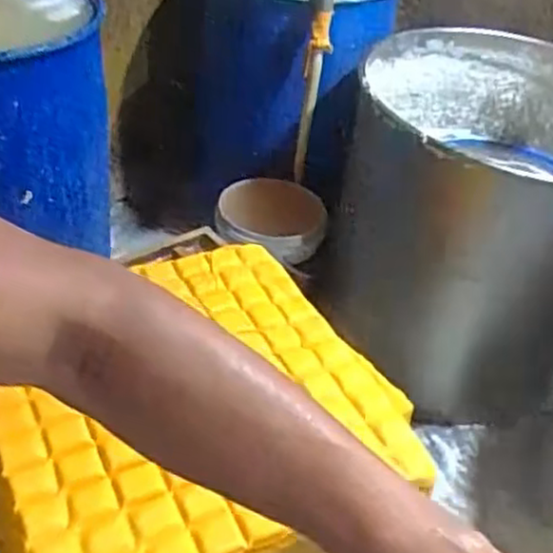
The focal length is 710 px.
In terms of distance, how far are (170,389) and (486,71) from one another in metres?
1.891

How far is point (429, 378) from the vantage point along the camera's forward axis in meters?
1.991

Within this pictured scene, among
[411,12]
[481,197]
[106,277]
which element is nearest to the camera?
[106,277]

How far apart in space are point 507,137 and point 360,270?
2.141 ft

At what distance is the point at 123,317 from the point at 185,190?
185.9 cm

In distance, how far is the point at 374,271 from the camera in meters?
1.958

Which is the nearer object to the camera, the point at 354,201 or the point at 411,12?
the point at 354,201

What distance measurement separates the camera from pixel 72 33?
55.03 inches

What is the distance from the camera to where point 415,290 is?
1918 mm

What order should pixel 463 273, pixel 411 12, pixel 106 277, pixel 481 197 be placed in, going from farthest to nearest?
pixel 411 12 > pixel 463 273 > pixel 481 197 > pixel 106 277

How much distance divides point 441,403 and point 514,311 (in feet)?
1.184

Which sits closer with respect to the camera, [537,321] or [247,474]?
[247,474]

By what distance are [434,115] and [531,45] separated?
32.2cm

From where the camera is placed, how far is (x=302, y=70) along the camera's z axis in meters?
1.909

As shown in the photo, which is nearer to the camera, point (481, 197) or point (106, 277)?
point (106, 277)

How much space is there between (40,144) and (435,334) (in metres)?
1.130

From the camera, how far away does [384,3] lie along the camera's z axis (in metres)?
1.937

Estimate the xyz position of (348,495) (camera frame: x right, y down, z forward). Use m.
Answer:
(0.037, 0.113, 0.373)

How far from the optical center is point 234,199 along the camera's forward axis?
80.93 inches

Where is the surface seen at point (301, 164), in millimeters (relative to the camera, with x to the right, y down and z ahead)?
(71, -316, 2008)

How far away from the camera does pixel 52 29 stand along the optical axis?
1.426 metres

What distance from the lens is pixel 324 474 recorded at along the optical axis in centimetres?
37.3

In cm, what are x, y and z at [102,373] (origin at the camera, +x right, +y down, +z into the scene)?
(-8.9, 5.0, 36.4)
